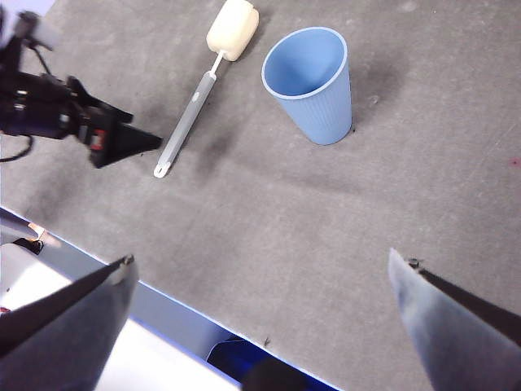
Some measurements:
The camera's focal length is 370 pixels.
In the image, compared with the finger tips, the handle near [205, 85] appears higher.
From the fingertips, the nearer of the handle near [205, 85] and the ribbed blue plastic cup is the ribbed blue plastic cup.
